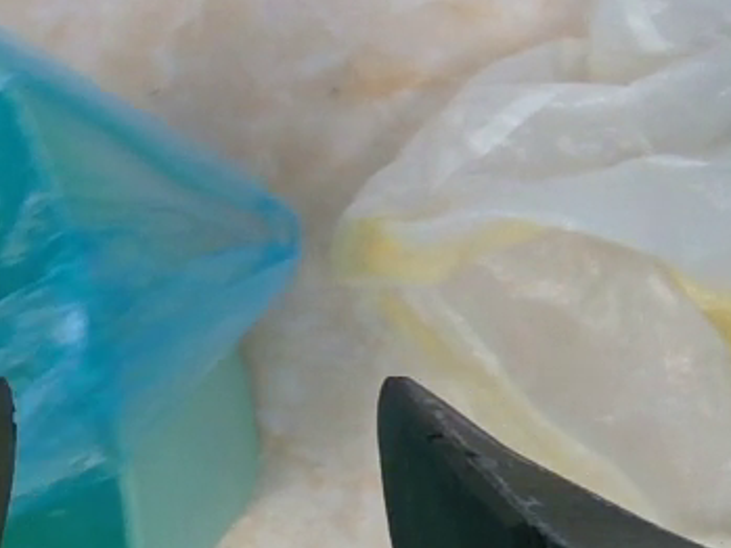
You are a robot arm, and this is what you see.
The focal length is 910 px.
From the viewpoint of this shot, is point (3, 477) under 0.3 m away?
Yes
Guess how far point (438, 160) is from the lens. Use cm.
It's about 38.5 cm away.
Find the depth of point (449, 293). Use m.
Around 0.470 m.
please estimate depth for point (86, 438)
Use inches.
Approximately 8.3 in.
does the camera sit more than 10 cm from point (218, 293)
Yes
